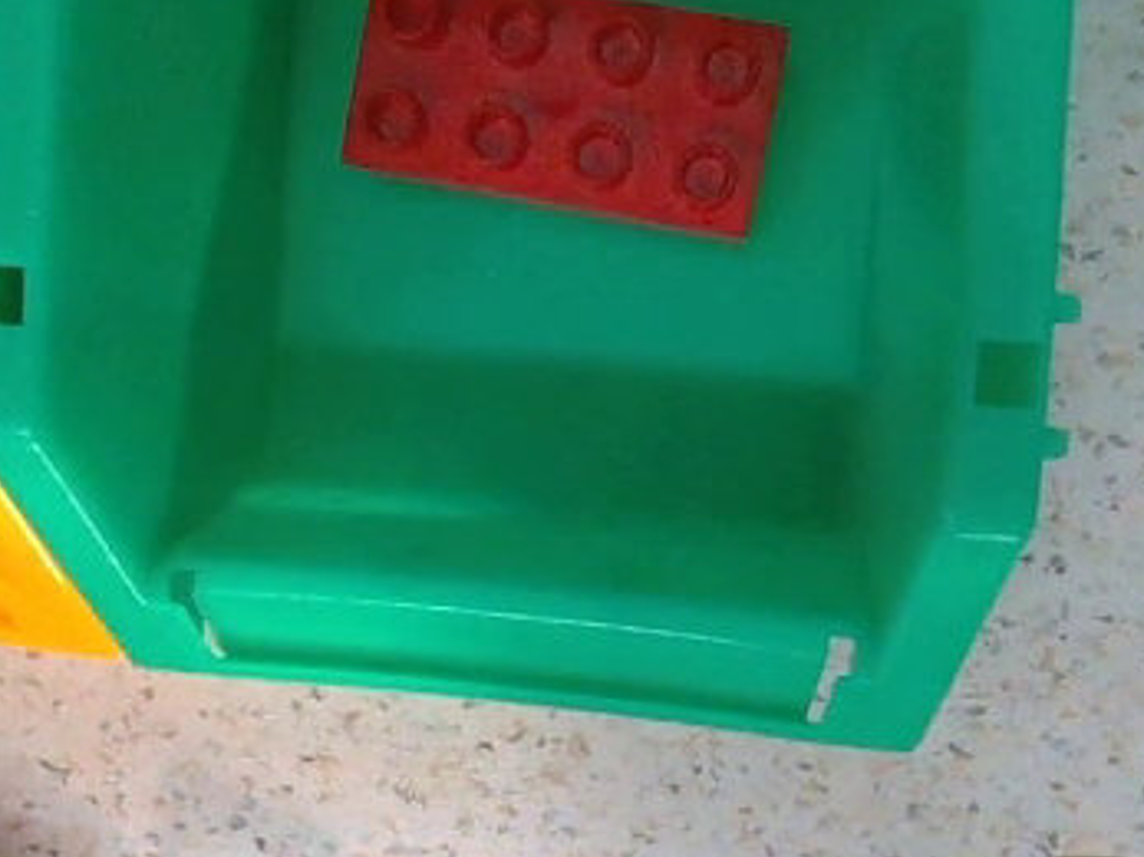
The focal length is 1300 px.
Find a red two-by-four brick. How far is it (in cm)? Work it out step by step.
Pixel: (522, 90)
Opposite edges: (361, 64), (771, 134)
Size in pixels = √((771 - 361)² + (134 - 64)²) = 416 px
Real size ≈ 6.3 cm
Distance = focal length × real size / size in pixels = 1300 × 6.3 / 416 = 19.7 cm
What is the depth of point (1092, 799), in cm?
21.2
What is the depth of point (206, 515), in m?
0.200
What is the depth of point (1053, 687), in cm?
21.1
